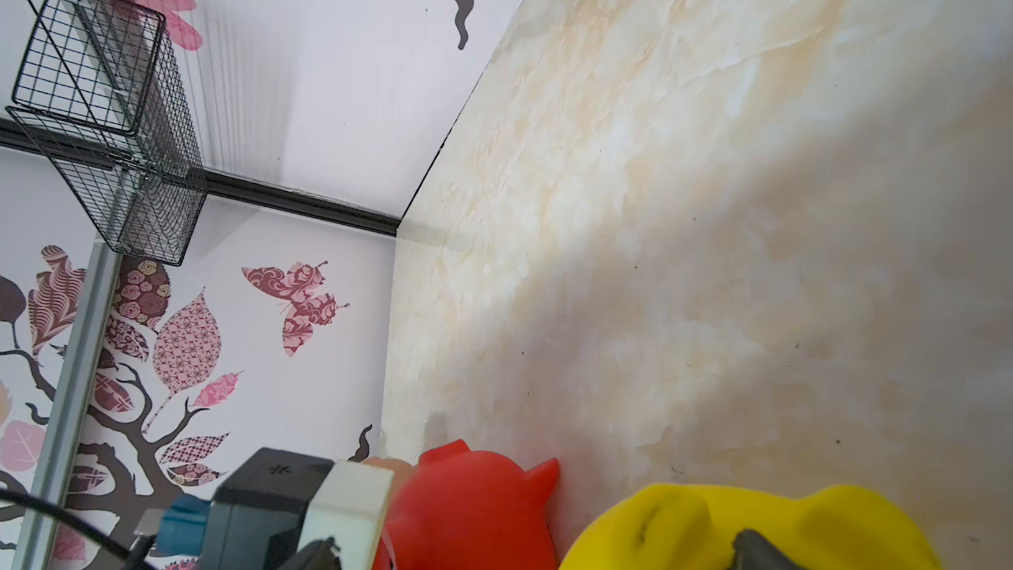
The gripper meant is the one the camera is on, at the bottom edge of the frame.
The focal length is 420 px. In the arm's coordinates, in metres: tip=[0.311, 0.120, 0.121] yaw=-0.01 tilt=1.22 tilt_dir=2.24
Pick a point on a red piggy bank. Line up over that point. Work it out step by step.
Red piggy bank: at (469, 544)
Going straight down, the gripper lands at: (808, 539)
Error right in the image ≈ -0.136 m
Error up in the image ≈ -0.011 m
Image right, in the arm's axes = (cos(yaw), sin(yaw)) = (cos(-0.01), sin(-0.01)) = (1.000, -0.010)
Image up, in the arm's axes = (-sin(yaw), cos(yaw)) = (0.010, 1.000)
Move = error right × image right + error up × image up = -0.136 × (1.000, -0.010) + (-0.011) × (0.010, 1.000) = (-0.136, -0.010) m
Target = tip + move = (0.311, 0.120) + (-0.136, -0.010) = (0.175, 0.110) m
Distance to move = √((-0.136)² + (-0.010)²) = 0.136 m
Lined up already (within 0.02 m)? 0.136 ≥ 0.02, so no
